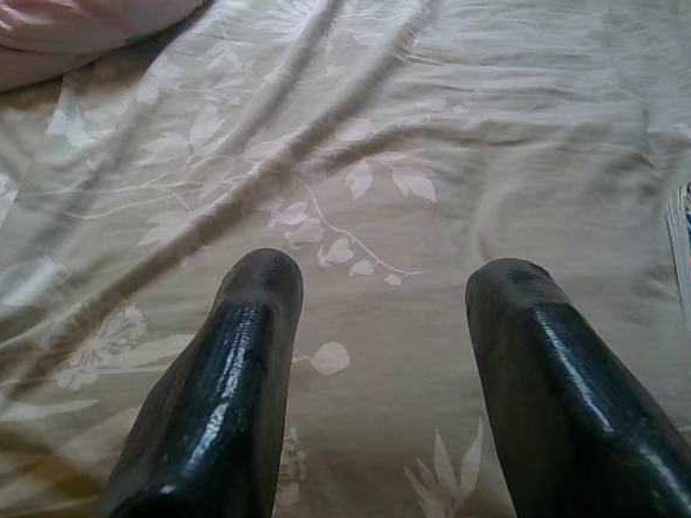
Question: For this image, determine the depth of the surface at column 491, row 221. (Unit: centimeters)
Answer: 35.0 centimeters.

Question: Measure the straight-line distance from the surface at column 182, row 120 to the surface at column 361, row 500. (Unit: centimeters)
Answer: 32.2 centimeters.

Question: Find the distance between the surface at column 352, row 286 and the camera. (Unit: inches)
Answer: 12.6 inches.

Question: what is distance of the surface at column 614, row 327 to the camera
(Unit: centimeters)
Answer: 30.4 centimeters.

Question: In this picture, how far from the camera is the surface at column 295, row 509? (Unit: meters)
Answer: 0.273 meters.

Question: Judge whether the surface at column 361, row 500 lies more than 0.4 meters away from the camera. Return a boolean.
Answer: False

